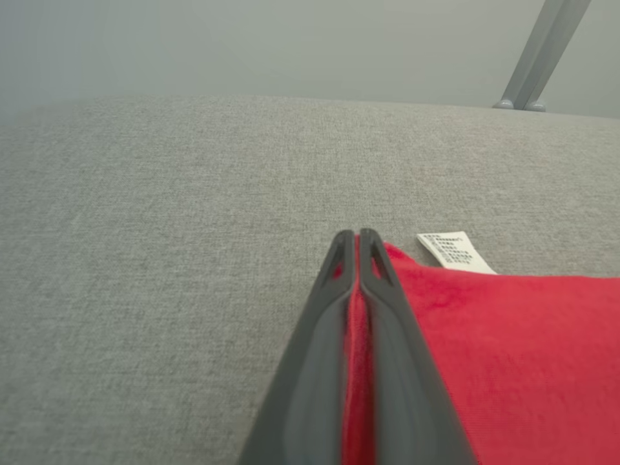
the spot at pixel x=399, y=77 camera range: 49.6 cm
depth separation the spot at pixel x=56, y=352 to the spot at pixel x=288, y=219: 3.6 cm
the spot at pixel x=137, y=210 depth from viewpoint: 16.1 cm
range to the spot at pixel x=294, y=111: 22.7 cm
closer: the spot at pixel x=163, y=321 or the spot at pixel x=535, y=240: The spot at pixel x=163, y=321
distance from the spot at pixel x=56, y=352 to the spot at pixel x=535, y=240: 20.4 cm
